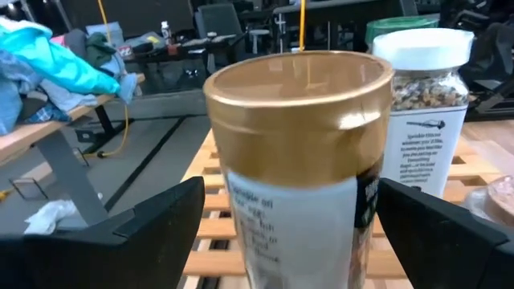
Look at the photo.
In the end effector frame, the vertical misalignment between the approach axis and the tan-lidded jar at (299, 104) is 4.5 centimeters up.
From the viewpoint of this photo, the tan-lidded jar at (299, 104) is 5.7 centimeters away.
